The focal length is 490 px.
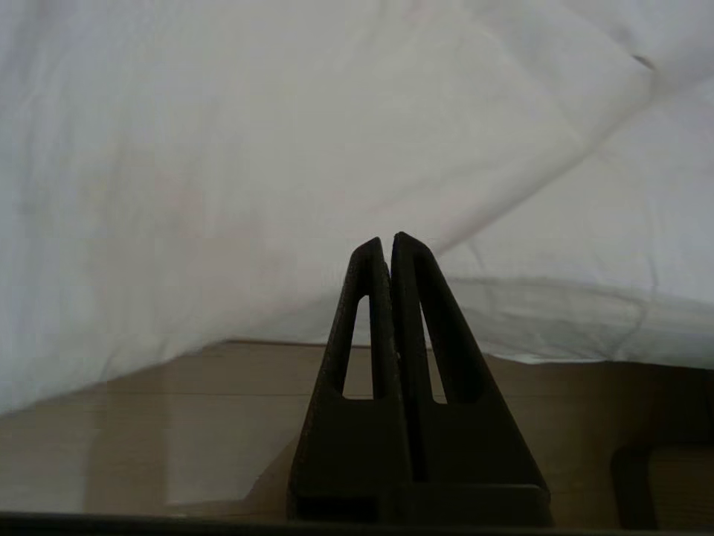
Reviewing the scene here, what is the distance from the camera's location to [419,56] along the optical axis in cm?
34.3

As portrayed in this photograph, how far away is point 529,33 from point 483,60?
4.8cm

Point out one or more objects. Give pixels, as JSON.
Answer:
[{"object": "pale floor", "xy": [93, 447]}]

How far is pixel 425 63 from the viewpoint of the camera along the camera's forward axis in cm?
34.5

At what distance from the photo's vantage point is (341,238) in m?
0.339

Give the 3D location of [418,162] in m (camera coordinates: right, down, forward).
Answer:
(0.043, -0.075, 0.346)

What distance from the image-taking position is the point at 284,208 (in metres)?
0.333

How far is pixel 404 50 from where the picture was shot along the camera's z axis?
340mm

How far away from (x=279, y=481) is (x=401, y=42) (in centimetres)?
72.8

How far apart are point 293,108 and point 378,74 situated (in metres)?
0.063

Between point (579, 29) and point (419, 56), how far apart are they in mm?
141

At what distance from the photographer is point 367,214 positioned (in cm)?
34.2

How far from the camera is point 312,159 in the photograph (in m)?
0.334

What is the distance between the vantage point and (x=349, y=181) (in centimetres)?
33.7

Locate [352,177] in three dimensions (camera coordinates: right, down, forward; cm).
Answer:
(-0.4, -6.3, 33.8)
